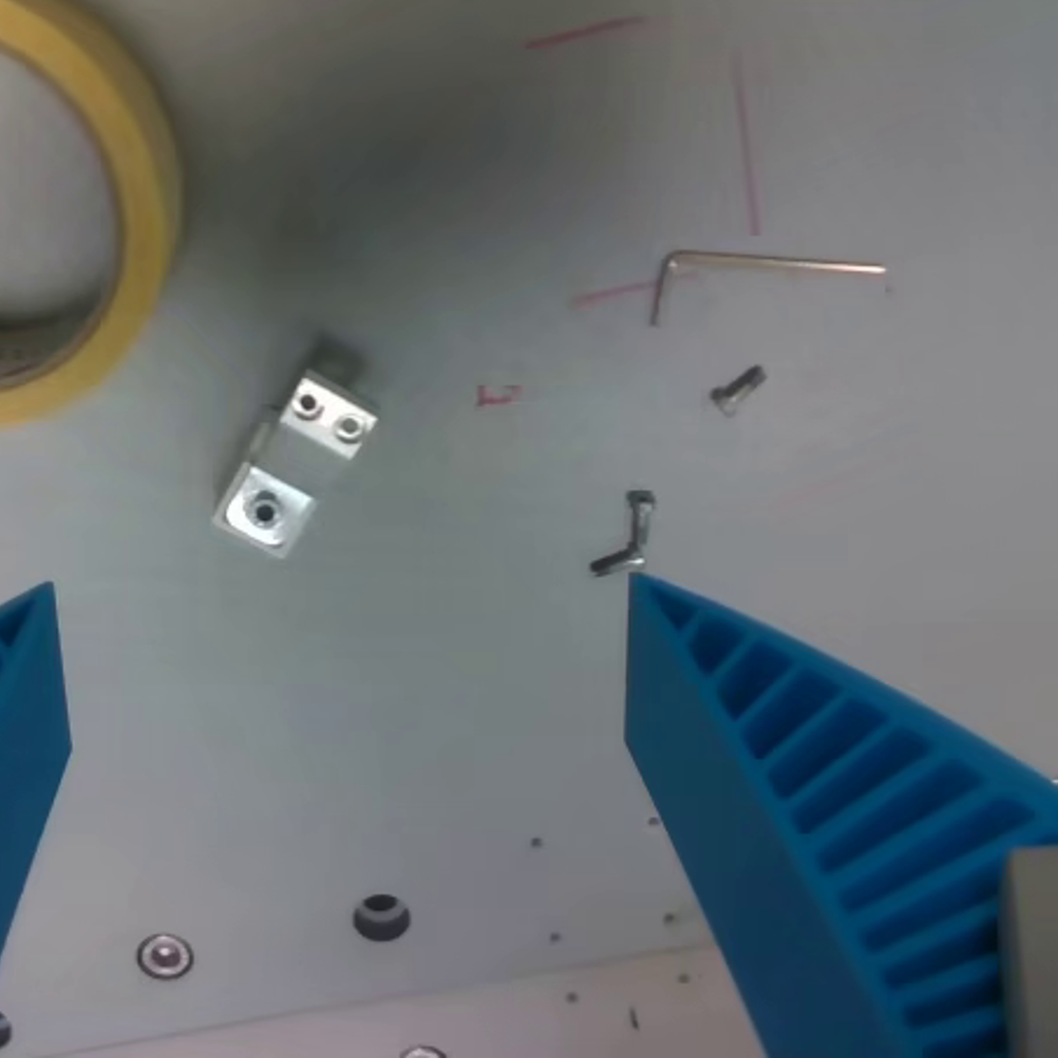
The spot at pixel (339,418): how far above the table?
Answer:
Around 3.1 cm.
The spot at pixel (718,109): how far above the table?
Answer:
Around 0.0 cm.
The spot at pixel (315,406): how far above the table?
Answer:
Around 2.9 cm.
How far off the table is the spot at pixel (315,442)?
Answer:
Around 3.0 cm.
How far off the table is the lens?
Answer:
Around 36.3 cm.
